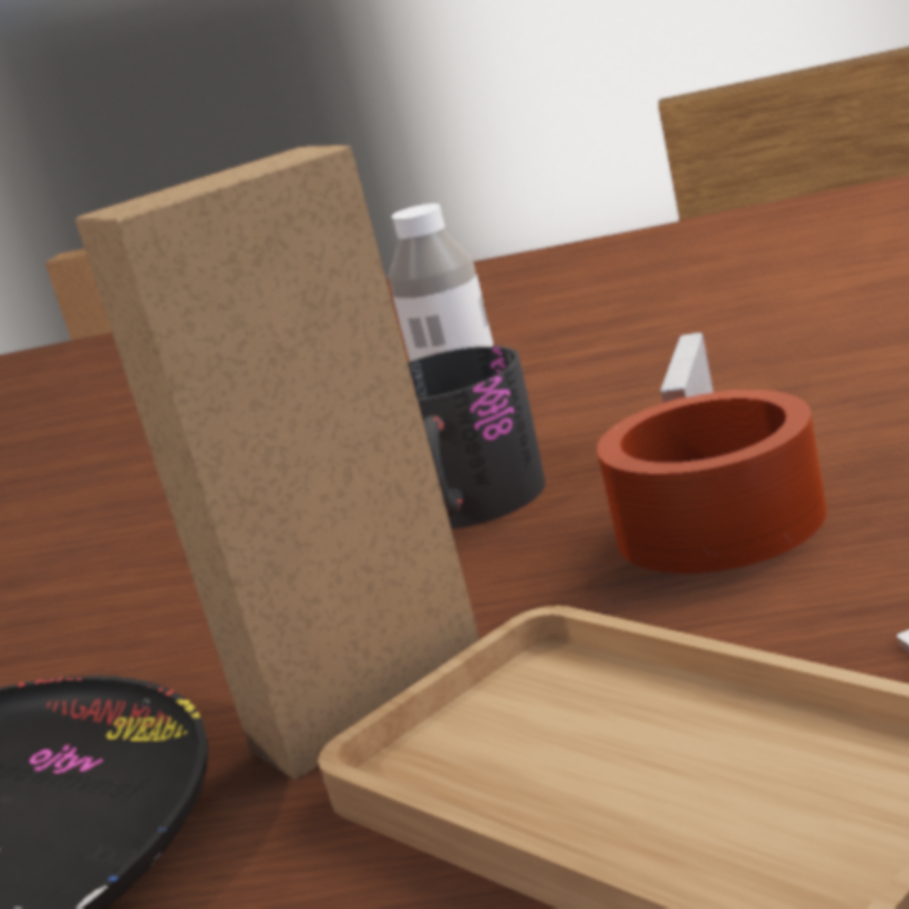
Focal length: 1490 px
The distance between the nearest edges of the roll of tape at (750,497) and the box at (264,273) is 9.5 centimeters.
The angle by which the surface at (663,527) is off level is 90°.
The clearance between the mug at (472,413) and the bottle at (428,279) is 13.5 centimeters.
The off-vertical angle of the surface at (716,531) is 0°.
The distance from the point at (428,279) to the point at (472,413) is 21.6 centimeters.
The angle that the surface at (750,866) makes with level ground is 0°.
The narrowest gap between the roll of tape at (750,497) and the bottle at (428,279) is 25.6 centimeters.
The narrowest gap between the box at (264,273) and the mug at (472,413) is 9.7 centimeters.
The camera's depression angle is 19°.
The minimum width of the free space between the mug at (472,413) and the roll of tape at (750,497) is 6.8 centimeters.
